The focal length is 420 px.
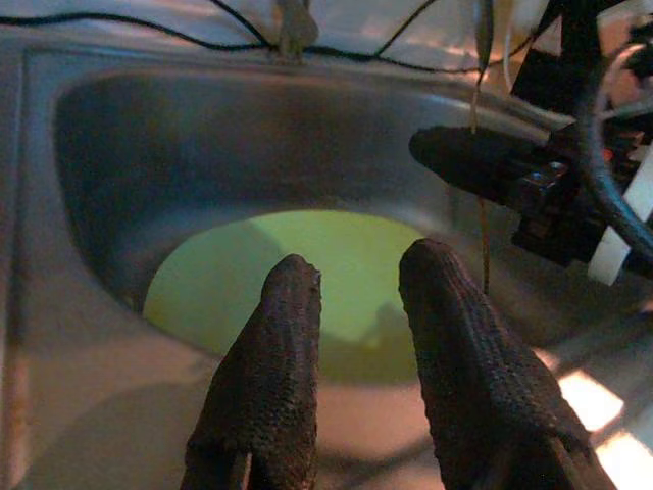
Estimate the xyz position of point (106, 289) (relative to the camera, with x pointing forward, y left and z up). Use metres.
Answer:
(0.133, 0.073, -0.013)

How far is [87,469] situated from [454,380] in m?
0.079

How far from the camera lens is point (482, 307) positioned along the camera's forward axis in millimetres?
74

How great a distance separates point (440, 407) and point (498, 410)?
0.015m

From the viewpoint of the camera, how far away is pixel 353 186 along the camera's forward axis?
1.740 ft

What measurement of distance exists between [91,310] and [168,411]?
0.045 meters

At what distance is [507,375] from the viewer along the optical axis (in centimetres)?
6.2

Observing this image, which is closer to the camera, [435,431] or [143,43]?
[435,431]

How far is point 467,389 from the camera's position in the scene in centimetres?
6.5

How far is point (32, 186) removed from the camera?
17.4 centimetres

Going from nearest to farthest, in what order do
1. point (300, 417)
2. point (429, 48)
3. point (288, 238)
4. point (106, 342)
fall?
point (300, 417)
point (106, 342)
point (288, 238)
point (429, 48)

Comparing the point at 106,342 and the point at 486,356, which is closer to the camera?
the point at 486,356

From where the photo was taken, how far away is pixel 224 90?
0.392 meters

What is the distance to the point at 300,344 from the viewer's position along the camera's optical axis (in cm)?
7.1

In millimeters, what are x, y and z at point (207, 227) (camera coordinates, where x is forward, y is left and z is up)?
(427, 128, 24)

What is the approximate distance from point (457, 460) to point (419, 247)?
4.5 centimetres

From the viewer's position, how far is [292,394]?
0.062 metres

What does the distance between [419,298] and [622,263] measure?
10.9cm

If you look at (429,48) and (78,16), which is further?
(429,48)

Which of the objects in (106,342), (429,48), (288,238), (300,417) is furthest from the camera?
(429,48)

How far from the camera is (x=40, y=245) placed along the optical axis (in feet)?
0.471

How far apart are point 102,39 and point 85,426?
0.396 metres

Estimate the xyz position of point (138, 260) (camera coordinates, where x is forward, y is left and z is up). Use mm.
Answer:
(357, 167, -9)
